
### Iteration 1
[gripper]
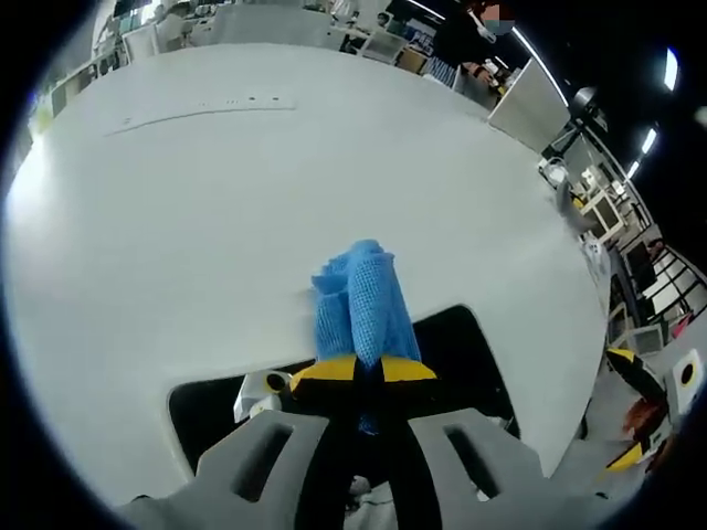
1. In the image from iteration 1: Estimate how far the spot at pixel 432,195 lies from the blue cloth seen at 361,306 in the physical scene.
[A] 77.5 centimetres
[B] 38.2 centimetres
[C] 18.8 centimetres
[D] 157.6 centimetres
C

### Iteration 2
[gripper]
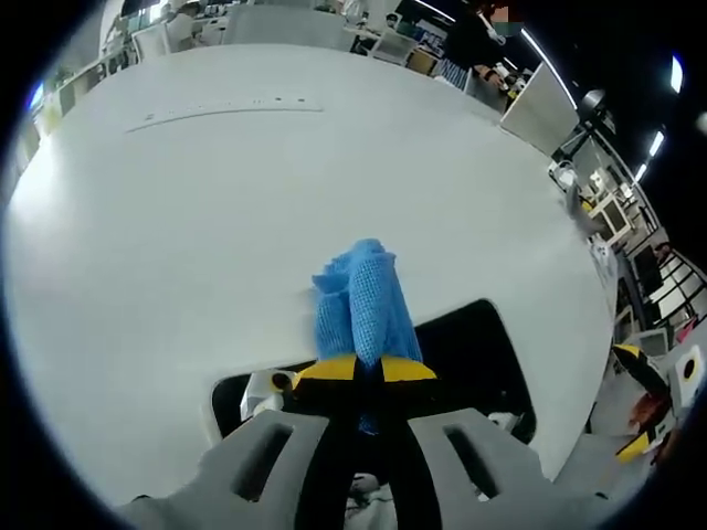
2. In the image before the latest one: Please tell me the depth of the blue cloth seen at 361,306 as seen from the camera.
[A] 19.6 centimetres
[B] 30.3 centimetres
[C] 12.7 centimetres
C

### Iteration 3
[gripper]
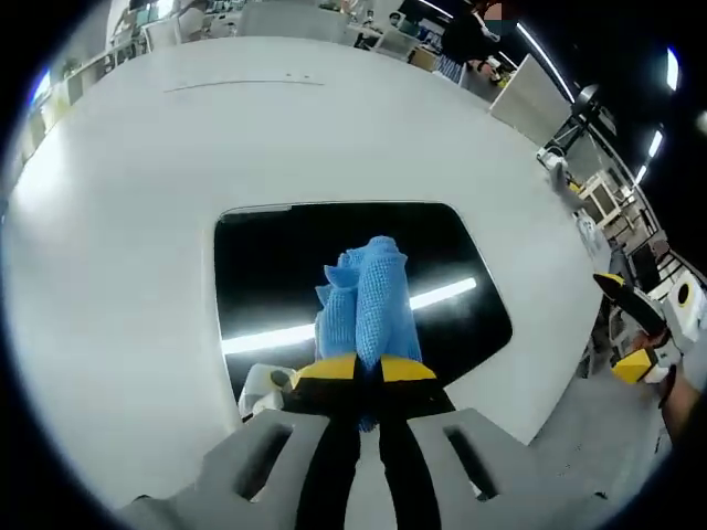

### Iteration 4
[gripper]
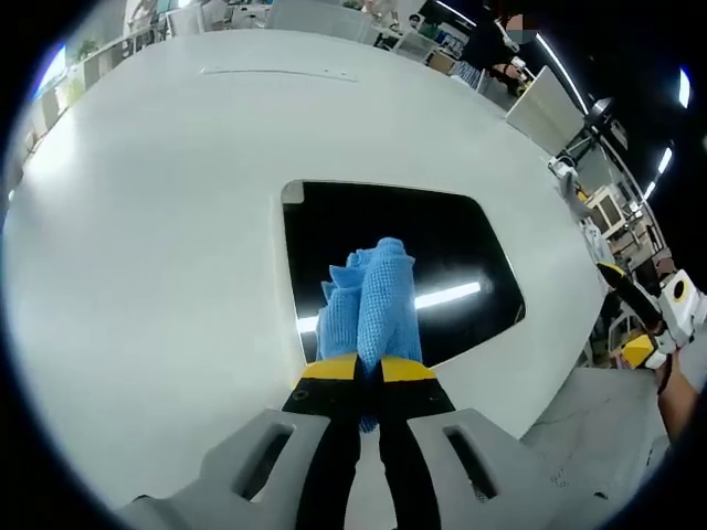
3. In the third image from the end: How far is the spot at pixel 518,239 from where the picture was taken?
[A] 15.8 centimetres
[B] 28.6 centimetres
B
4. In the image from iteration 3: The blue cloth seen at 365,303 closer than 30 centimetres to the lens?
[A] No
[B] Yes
B
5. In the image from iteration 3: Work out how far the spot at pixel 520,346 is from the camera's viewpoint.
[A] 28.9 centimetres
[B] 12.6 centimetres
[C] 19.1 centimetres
C
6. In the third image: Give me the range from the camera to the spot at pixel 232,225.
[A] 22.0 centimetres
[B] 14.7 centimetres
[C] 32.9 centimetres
B
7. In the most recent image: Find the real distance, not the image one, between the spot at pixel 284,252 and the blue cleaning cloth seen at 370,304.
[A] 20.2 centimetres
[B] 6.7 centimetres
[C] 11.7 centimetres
B
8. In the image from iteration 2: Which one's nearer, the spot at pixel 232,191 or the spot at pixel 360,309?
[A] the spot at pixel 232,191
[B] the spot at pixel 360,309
B
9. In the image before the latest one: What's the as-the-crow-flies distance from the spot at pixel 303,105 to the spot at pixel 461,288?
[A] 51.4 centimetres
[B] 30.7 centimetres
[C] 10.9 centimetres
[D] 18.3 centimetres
B
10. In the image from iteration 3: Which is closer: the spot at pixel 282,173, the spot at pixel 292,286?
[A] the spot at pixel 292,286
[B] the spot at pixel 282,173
A
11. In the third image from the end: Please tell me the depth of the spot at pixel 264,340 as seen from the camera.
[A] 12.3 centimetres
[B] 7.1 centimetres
A
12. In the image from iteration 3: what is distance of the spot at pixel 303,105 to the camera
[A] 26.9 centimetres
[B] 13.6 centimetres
A
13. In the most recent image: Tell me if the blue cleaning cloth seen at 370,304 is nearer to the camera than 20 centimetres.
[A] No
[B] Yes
B
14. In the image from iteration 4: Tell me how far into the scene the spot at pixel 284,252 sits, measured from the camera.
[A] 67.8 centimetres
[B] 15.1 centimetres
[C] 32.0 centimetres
B
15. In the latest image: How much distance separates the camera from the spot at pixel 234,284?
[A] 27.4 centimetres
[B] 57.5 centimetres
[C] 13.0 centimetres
C
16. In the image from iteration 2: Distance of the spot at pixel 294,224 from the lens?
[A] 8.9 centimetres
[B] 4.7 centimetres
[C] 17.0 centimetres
C
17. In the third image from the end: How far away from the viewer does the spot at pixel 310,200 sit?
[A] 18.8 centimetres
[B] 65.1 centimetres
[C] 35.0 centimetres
A
